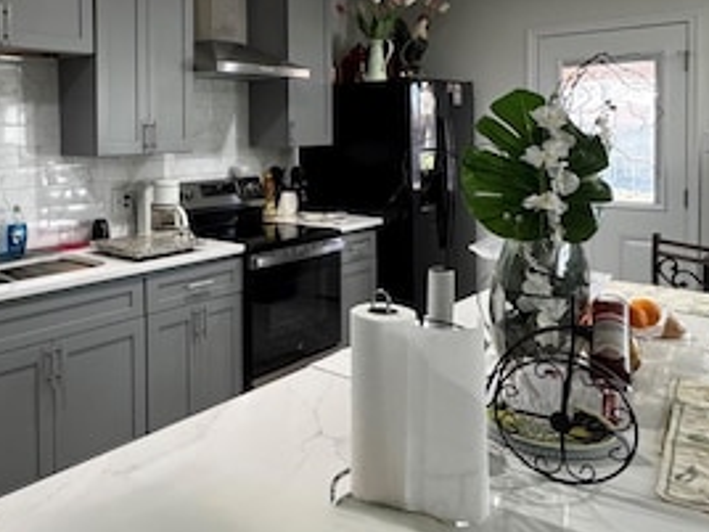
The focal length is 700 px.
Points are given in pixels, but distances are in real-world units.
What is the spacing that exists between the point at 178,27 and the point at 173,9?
10 cm

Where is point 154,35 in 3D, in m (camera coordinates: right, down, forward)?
(-0.95, -1.09, 3.10)

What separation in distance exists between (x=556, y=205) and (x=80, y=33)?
219 centimetres

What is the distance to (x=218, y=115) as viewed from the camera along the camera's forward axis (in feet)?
13.3

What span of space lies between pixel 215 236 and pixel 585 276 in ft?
8.23

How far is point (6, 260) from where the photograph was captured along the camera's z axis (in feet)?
9.10

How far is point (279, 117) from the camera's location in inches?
162

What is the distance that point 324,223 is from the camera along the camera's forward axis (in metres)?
4.16

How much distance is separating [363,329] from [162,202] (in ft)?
8.28

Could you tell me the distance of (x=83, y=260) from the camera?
288 cm

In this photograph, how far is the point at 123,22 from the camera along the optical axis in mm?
2903

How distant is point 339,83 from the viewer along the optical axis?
14.8ft

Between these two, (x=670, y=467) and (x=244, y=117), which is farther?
(x=244, y=117)

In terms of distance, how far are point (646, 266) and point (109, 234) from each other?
125 inches

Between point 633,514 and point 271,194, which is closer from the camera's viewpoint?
point 633,514

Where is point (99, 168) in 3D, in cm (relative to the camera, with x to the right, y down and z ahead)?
(-127, -48, 326)

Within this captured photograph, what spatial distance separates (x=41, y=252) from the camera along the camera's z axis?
295 centimetres

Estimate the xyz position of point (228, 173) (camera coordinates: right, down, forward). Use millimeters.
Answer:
(-781, -573, 4176)

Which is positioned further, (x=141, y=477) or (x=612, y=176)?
(x=612, y=176)

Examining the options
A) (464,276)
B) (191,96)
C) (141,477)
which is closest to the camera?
(141,477)

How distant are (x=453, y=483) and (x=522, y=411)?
366mm

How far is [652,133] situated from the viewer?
14.9 ft

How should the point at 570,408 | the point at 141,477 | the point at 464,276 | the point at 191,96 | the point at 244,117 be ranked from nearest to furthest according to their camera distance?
the point at 141,477 < the point at 570,408 < the point at 191,96 < the point at 244,117 < the point at 464,276
